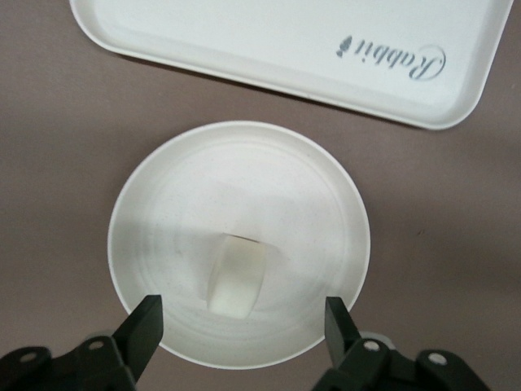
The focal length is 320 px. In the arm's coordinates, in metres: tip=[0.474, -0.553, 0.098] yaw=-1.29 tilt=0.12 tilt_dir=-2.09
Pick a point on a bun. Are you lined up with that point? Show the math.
Bun: pixel (235, 276)
Spot straight below the gripper: (240, 269)
Gap right in the image ~ -0.004 m
Gap up in the image ~ -0.005 m
Image right, in the arm's axes = (cos(yaw), sin(yaw)) = (cos(-1.29), sin(-1.29)) = (0.277, -0.961)
Image up, in the arm's axes = (-sin(yaw), cos(yaw)) = (0.961, 0.277)
Move = gap right * image right + gap up * image up = -0.004 * (0.277, -0.961) + (-0.005) * (0.961, 0.277) = (-0.006, 0.002) m
Target = tip + move = (0.474, -0.553) + (-0.006, 0.002) = (0.468, -0.551) m
Length of the move = sqrt((-0.006)**2 + 0.002**2) = 0.006 m
Lined up (within 0.02 m)? 0.006 < 0.02, so yes
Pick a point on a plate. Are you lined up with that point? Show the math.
Plate: pixel (238, 170)
Spot straight below the gripper: (240, 269)
Gap right in the image ~ 0.001 m
Gap up in the image ~ 0.068 m
Image right, in the arm's axes = (cos(yaw), sin(yaw)) = (cos(-1.29), sin(-1.29)) = (0.277, -0.961)
Image up, in the arm's axes = (-sin(yaw), cos(yaw)) = (0.961, 0.277)
Move = gap right * image right + gap up * image up = 0.001 * (0.277, -0.961) + 0.068 * (0.961, 0.277) = (0.066, 0.018) m
Target = tip + move = (0.474, -0.553) + (0.066, 0.018) = (0.540, -0.535) m
Length of the move = sqrt(0.066**2 + 0.018**2) = 0.068 m
Lined up (within 0.02 m)? 0.068 >= 0.02, so no
